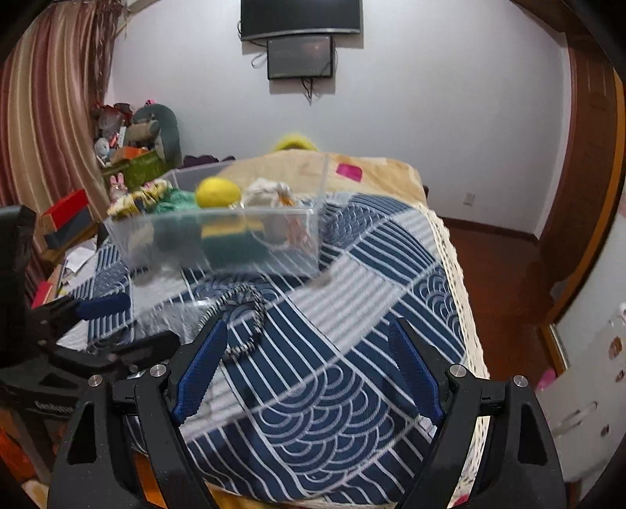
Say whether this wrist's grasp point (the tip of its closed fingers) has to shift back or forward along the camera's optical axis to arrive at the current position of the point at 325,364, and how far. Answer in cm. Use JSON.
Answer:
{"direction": "forward", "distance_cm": 2.7}

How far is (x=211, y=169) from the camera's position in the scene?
0.326 meters

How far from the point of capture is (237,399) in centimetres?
13.7

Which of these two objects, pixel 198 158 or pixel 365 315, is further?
pixel 198 158

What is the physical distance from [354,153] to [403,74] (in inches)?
25.24

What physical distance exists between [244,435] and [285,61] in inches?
62.70

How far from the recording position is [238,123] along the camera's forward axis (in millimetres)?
1419

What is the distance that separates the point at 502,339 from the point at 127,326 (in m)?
1.392

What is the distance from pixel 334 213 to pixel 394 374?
0.717ft

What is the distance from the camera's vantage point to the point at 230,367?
0.155 m

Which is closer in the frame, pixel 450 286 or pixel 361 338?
pixel 361 338

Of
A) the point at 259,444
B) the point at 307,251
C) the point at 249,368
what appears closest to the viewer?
the point at 259,444

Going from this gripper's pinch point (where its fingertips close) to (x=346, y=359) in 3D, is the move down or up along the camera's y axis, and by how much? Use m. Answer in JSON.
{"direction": "down", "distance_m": 0.032}

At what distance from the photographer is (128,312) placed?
0.205m

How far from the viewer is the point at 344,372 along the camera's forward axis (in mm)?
148

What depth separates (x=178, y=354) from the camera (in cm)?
7.9

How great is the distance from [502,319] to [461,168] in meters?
1.029

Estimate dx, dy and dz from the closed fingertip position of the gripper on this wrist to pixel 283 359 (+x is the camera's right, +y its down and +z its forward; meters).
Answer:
(-0.017, 0.034, 0.031)

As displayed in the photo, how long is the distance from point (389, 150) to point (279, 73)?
2.777ft

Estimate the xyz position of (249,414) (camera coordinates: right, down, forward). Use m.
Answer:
(-0.036, 0.098, 0.128)

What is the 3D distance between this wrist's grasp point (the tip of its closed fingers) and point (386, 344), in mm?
66

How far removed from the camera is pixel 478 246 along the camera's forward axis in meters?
1.442

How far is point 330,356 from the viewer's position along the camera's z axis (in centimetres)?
16.1

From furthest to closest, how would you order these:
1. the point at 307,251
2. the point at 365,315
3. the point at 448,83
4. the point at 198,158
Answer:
the point at 448,83 > the point at 198,158 > the point at 307,251 > the point at 365,315

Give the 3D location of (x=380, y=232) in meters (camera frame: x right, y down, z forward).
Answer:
(0.077, -0.028, 0.240)

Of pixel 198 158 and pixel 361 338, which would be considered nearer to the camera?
pixel 361 338

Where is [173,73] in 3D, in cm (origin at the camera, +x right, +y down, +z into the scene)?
(-97.2, -136.9, 117.7)
